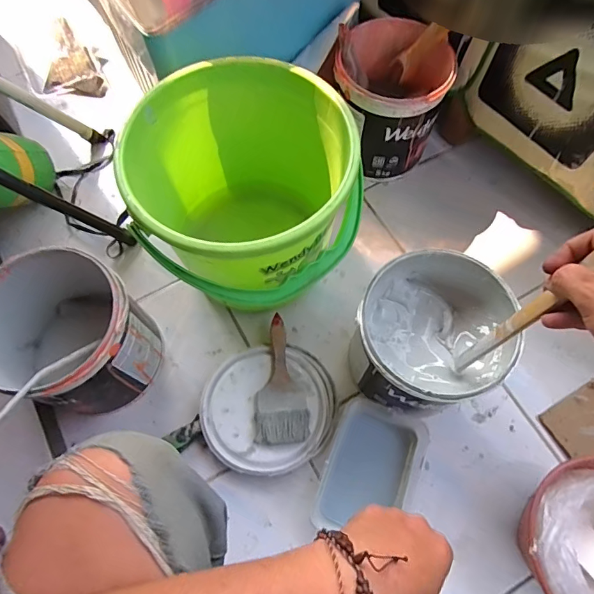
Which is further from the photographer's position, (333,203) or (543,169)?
(543,169)

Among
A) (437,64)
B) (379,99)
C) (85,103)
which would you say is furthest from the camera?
(85,103)

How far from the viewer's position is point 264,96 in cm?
62.3

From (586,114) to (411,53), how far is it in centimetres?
28.2

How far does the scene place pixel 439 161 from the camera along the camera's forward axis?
808mm

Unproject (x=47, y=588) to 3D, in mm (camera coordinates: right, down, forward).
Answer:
(-161, 188, 276)

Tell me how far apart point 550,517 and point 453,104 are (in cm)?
65.1

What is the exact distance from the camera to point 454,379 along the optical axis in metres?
0.51

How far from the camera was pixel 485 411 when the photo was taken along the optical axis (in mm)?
618

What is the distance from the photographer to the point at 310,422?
1.932 ft

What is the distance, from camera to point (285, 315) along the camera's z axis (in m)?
0.68

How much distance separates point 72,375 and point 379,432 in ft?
1.27

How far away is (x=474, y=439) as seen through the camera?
1.975ft

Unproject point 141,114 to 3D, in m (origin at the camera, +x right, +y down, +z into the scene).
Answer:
(-0.190, -0.223, 0.525)

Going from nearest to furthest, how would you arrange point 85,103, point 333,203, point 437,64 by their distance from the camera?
1. point 333,203
2. point 437,64
3. point 85,103

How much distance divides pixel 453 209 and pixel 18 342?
72.5cm

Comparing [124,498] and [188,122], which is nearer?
[124,498]

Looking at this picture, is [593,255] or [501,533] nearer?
[593,255]

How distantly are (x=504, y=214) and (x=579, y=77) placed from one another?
238 mm

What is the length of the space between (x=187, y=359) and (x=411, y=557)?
0.45 meters

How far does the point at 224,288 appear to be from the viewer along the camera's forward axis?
53.1 cm

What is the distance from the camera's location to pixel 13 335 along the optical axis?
582 millimetres

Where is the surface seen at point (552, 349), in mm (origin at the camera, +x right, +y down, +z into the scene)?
(388, 80, 652)
